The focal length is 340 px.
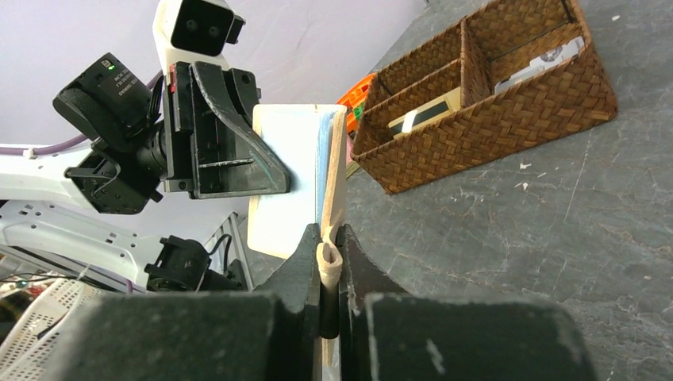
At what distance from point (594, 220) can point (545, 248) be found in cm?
4.1

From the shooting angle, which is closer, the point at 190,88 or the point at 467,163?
the point at 190,88

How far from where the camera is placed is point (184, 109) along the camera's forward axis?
24.5cm

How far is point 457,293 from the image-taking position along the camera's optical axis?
1.018 feet

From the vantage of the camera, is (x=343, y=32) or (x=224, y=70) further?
(x=343, y=32)

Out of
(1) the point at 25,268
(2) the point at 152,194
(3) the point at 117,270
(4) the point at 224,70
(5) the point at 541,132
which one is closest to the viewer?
(4) the point at 224,70

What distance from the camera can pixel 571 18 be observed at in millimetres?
406

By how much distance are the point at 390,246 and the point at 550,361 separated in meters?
0.380

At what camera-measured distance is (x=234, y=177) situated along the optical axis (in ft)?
0.802

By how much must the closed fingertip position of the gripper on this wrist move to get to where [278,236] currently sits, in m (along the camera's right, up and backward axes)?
(-0.036, -0.013, -0.079)

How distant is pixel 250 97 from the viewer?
0.871 ft

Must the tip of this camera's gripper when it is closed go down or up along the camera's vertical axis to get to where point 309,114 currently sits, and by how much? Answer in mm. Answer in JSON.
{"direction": "up", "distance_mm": 63}

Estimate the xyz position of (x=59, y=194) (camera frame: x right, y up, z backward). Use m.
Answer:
(-0.295, -0.003, -0.363)

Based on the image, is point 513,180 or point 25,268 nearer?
point 513,180

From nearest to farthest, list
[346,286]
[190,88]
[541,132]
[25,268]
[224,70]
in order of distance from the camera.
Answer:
[346,286] < [190,88] < [224,70] < [541,132] < [25,268]

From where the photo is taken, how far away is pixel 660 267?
222mm

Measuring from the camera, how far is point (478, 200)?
1.159 feet

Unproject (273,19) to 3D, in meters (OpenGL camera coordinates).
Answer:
(-0.132, 0.370, -0.734)

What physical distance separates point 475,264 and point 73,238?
1.608 ft

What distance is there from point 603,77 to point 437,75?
16.3 cm

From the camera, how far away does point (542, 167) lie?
325mm

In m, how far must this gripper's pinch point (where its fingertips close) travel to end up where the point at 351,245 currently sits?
0.036

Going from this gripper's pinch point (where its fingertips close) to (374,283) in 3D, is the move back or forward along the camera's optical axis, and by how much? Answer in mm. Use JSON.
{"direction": "back", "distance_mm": 66}

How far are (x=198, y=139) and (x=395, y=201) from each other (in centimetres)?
27.1

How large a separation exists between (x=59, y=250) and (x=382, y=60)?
2.193 feet

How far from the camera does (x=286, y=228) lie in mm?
224

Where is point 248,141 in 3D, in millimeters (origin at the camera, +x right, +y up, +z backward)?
(-57, 33, -227)
